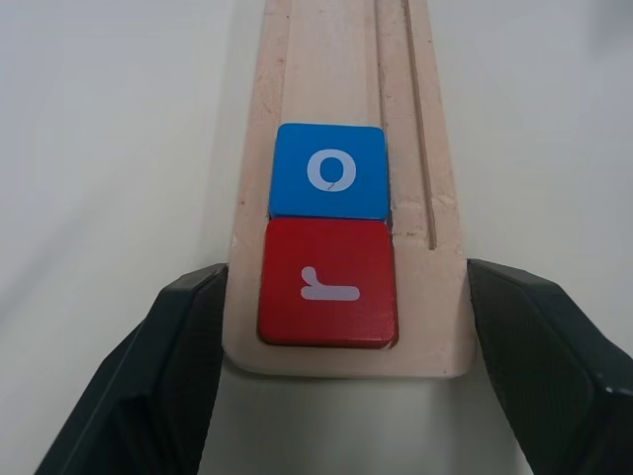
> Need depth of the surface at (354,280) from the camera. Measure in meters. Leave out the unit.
0.089
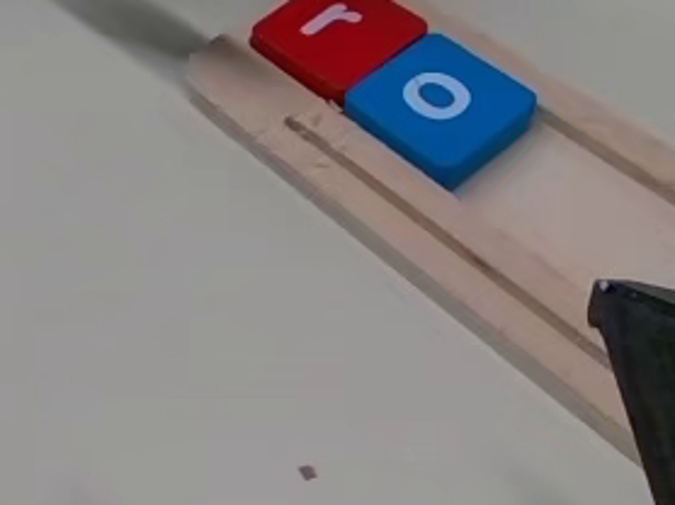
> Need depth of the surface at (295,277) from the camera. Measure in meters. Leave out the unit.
0.199
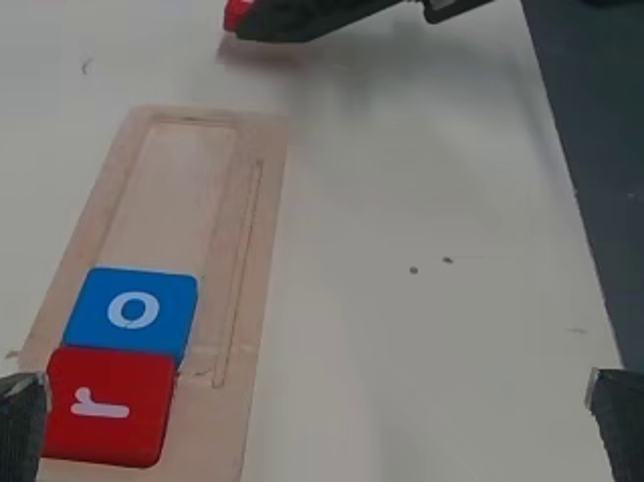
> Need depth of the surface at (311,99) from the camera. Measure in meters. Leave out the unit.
0.354
